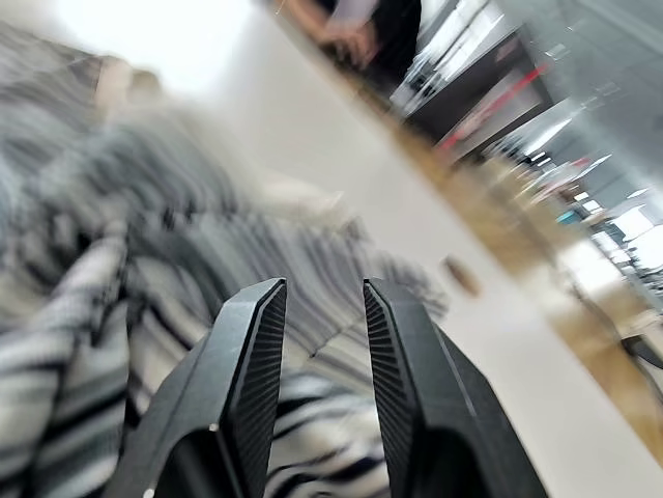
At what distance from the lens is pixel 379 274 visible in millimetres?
212

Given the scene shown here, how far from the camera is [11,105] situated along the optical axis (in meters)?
0.132

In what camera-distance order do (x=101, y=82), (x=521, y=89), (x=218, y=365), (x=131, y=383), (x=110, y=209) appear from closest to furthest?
1. (x=218, y=365)
2. (x=131, y=383)
3. (x=110, y=209)
4. (x=101, y=82)
5. (x=521, y=89)

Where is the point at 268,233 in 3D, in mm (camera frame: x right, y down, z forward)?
(-34, -17, 172)

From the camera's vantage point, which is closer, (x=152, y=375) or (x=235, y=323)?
(x=235, y=323)

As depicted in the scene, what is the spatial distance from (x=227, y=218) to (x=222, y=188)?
21 millimetres

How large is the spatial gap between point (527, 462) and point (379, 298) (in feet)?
0.145

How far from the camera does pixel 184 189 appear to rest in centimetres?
15.7

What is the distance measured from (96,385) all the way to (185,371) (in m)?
0.046

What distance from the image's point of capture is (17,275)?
0.094 meters

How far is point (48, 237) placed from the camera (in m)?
0.107

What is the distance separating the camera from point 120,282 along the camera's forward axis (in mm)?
110

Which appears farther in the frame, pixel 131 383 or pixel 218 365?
pixel 131 383

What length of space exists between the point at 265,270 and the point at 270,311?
0.078m

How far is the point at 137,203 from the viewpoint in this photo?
0.137m

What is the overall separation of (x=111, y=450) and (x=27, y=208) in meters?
0.089

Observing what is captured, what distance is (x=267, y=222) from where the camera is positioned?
0.580 ft

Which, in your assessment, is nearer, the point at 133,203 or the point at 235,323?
the point at 235,323

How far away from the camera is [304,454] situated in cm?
10.0

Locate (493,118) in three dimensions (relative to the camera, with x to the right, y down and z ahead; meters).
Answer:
(0.336, -0.302, 0.648)

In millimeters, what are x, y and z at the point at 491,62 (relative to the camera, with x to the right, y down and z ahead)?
(305, -384, 595)

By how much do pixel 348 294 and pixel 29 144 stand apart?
0.519 ft

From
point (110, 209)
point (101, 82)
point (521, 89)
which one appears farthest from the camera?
point (521, 89)
